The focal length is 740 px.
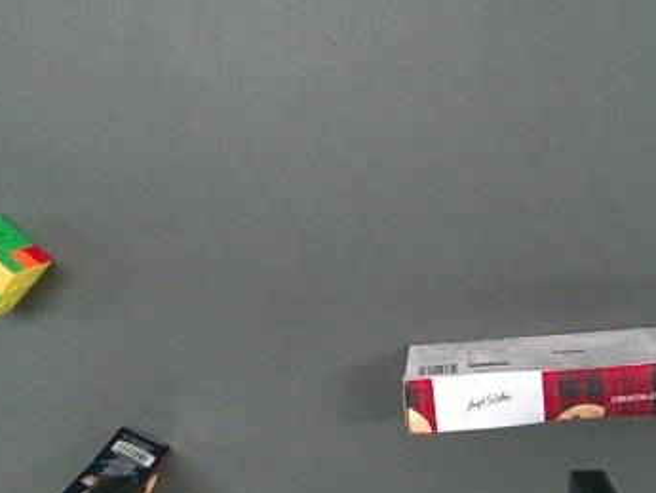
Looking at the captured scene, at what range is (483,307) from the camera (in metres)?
0.559

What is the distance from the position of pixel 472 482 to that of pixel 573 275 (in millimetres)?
186

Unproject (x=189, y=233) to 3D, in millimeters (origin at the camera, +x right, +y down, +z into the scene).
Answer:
(-105, -10, 582)

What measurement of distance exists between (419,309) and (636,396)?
173 millimetres

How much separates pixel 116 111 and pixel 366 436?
31.7 cm

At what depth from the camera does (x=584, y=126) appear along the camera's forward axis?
1.718 ft

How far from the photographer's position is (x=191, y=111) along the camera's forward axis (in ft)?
1.852

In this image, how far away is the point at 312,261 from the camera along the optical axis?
57.2 cm

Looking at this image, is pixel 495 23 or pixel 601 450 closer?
pixel 495 23

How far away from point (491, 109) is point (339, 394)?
25.1 cm

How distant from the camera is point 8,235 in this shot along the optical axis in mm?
587

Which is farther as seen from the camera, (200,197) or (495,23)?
(200,197)

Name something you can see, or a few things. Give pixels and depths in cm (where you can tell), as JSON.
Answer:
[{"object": "dark blue snack box", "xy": [109, 471]}, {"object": "red cookie box", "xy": [582, 377], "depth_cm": 46.8}]

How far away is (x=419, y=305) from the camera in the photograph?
1.857 ft

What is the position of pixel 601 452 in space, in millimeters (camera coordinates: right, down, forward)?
(217, 163, 566)

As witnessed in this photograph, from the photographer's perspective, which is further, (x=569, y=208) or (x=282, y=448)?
(x=282, y=448)

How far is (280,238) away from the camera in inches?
22.52

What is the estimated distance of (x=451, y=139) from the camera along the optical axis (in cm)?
54.0
